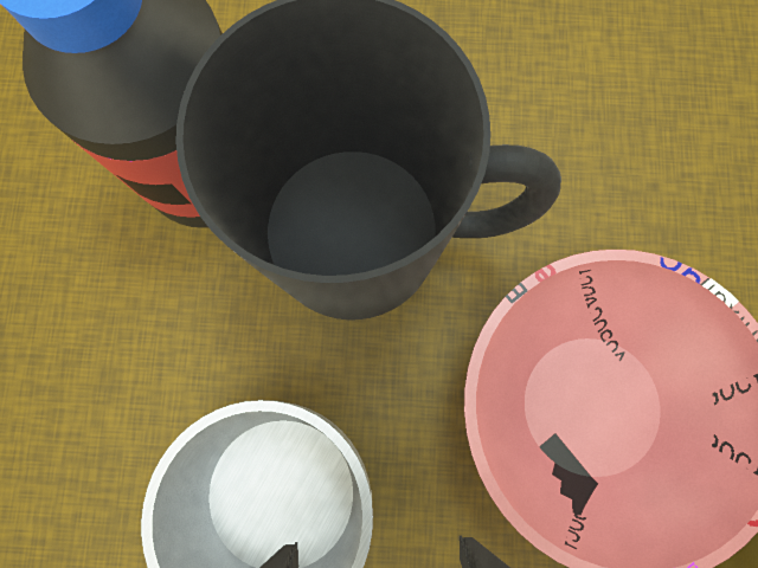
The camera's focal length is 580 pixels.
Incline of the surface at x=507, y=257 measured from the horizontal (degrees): 0 degrees
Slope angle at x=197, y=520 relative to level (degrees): 78 degrees
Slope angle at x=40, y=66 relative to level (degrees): 57 degrees
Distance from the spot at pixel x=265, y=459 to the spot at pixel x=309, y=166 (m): 0.114 metres
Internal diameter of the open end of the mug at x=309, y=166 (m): 0.073 metres
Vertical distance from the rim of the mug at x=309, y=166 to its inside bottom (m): 0.089 metres
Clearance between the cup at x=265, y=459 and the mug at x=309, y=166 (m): 0.032 metres
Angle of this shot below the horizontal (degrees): 79 degrees
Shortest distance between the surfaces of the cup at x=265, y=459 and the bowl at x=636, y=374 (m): 0.034 metres
